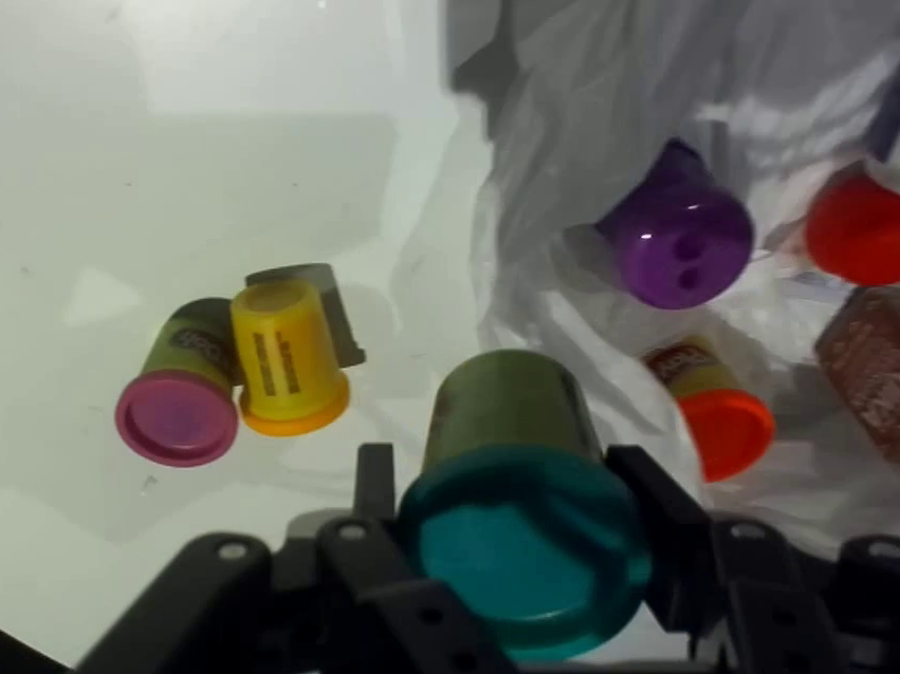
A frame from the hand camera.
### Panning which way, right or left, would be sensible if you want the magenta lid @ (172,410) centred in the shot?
left

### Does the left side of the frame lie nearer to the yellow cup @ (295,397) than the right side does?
yes

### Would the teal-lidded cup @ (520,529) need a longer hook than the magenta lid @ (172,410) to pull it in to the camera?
no

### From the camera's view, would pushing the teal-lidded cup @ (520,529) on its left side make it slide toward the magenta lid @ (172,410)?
no

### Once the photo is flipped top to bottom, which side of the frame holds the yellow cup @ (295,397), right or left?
left

